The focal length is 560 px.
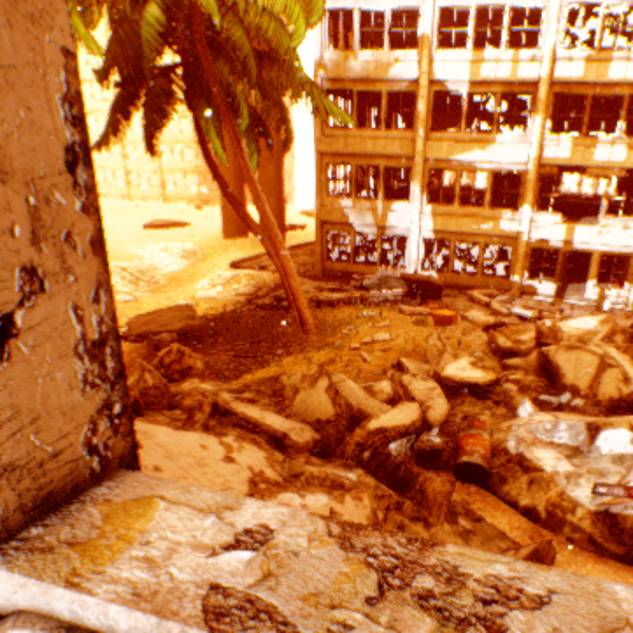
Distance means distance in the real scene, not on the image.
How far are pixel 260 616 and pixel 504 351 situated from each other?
12.4 meters

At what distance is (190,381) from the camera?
956 centimetres

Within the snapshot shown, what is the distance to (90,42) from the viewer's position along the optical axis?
41.2ft

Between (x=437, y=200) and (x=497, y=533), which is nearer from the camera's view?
(x=497, y=533)

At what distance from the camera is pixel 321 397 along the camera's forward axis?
8777 mm

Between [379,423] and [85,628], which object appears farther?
[379,423]

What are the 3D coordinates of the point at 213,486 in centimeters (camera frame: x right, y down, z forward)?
(-111, 190, 614)

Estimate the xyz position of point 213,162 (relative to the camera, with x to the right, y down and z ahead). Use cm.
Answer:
(-319, -480, 2021)

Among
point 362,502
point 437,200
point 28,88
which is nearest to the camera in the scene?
point 28,88

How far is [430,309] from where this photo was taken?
2015cm

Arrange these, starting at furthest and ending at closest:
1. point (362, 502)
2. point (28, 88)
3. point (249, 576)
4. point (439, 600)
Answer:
point (362, 502), point (28, 88), point (249, 576), point (439, 600)

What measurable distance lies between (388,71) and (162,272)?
1582 centimetres

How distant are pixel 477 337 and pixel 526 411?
7036 mm

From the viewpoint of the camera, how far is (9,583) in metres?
1.15

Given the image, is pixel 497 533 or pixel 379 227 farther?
pixel 379 227

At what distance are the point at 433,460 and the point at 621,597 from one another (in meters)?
7.73

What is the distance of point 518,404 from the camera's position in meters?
9.58

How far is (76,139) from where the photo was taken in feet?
4.62

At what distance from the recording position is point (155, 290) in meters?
30.9

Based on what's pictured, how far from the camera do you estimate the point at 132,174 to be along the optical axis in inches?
2938

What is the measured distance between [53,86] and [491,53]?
26262 millimetres

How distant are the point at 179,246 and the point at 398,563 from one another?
3873cm

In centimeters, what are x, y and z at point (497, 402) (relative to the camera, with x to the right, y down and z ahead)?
(345, 165, 1016)
